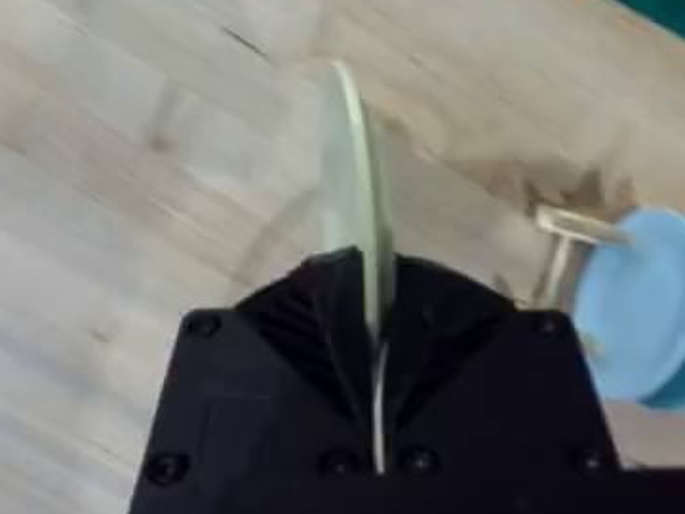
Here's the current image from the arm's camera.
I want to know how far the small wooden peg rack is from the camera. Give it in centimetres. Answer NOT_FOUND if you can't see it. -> Somewhere near 43.9 cm.
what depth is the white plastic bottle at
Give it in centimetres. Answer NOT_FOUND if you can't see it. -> NOT_FOUND
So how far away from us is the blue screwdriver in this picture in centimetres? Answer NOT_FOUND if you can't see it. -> NOT_FOUND
